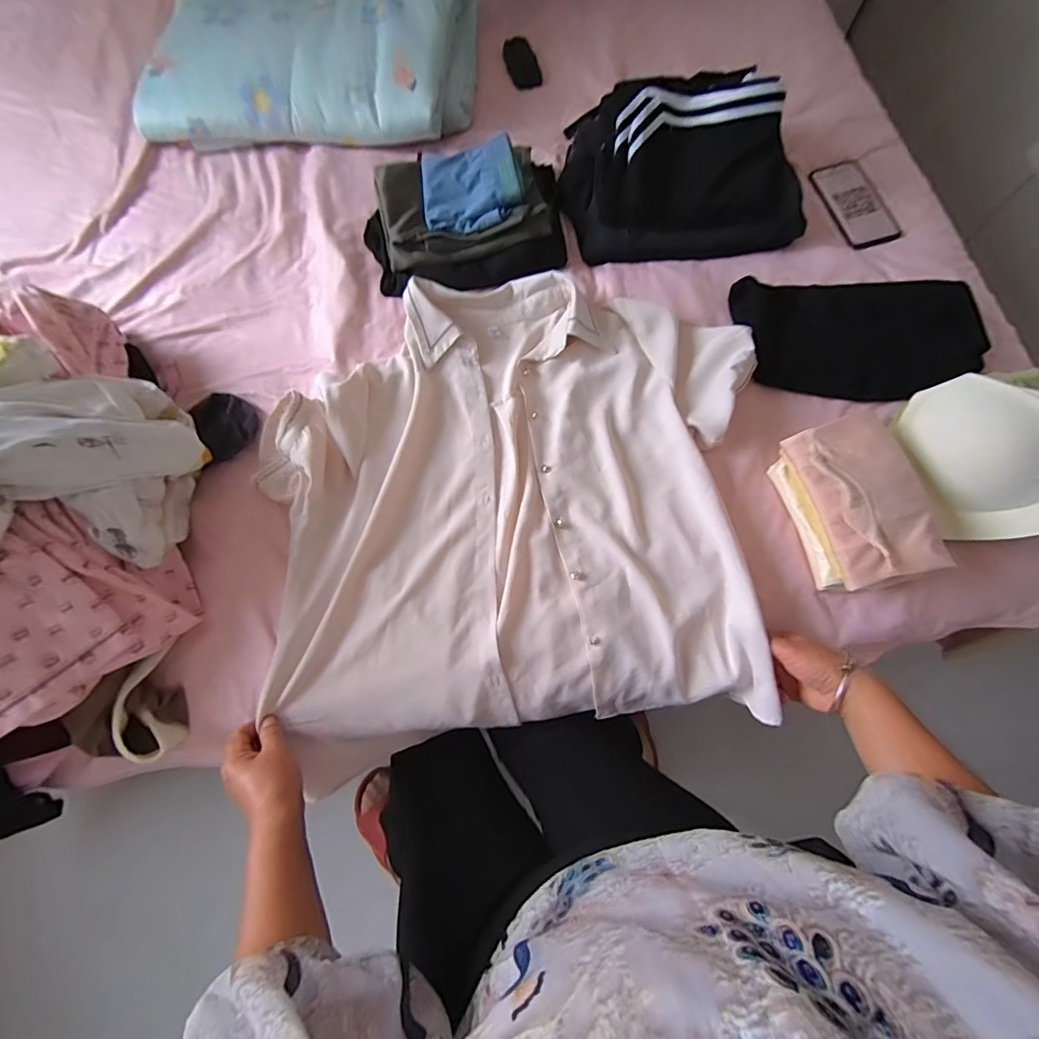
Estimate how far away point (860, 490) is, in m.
0.504
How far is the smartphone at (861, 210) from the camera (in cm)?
72.7
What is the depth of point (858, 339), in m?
0.593
